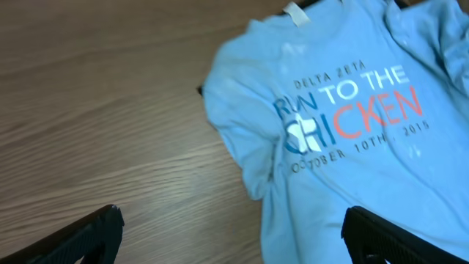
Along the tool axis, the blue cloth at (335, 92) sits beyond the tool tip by 34.3 cm.
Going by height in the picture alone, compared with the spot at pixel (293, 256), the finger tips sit higher.
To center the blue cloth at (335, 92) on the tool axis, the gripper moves 18.2 cm right and 4.2 cm down.
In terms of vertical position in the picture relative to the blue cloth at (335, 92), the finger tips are further down.
